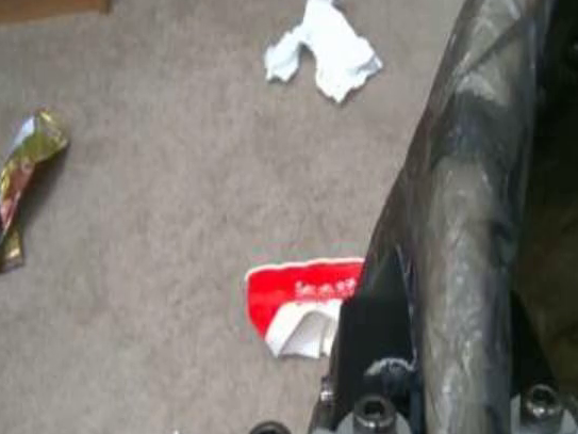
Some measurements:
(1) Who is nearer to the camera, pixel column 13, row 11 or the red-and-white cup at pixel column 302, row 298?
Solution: the red-and-white cup at pixel column 302, row 298
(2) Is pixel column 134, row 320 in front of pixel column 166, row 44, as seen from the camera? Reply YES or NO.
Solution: YES
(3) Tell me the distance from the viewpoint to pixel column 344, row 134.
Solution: roughly 72.0 centimeters
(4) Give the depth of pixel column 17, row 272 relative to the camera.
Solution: roughly 64.6 centimeters
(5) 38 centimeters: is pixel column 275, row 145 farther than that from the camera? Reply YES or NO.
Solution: YES
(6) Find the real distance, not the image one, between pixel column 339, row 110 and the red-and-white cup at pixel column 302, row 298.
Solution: roughly 28.2 centimeters
